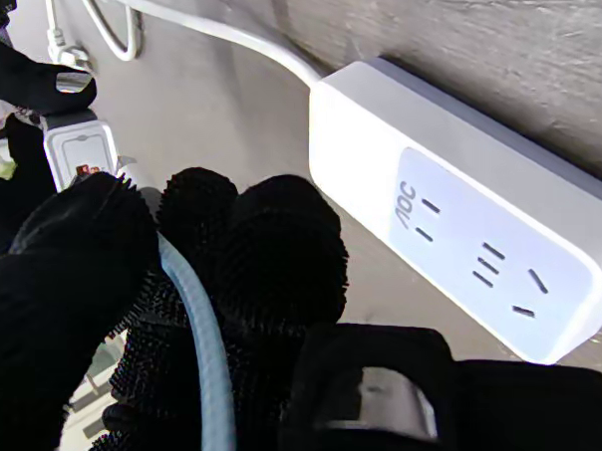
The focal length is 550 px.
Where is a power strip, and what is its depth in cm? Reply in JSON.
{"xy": [521, 236], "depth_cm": 14.0}
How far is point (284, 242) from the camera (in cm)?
9.5
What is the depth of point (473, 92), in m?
0.165
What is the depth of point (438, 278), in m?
0.177
